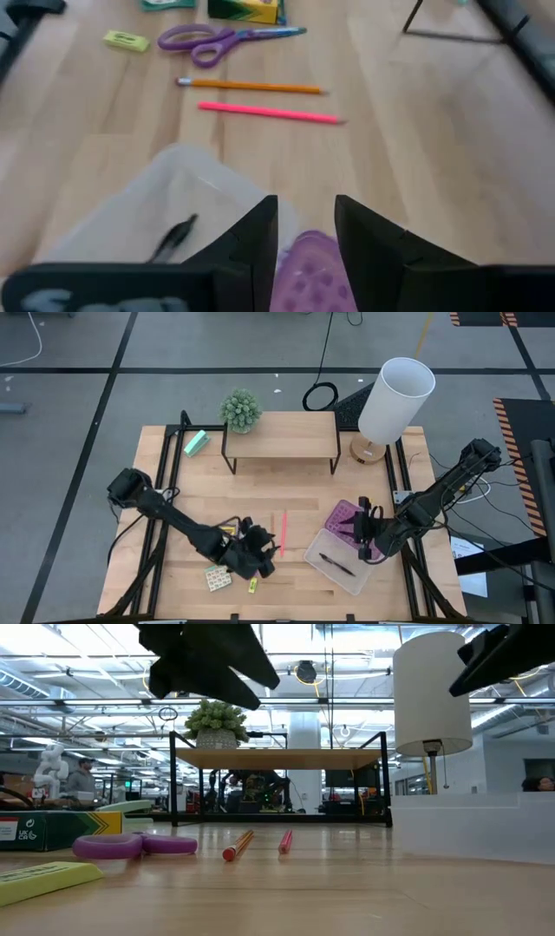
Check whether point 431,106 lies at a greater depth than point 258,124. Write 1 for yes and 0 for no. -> 1
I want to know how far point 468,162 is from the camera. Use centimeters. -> The range from the camera to point 468,162 is 33.3 cm.
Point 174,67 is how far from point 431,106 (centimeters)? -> The real-world distance between point 431,106 and point 174,67 is approximately 33.7 cm.
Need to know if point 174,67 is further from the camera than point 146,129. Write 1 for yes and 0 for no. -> 1
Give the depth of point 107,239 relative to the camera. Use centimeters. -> In camera coordinates, point 107,239 has a depth of 22.7 cm.
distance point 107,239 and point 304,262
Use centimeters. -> Point 107,239 and point 304,262 sit about 16.4 cm from each other.
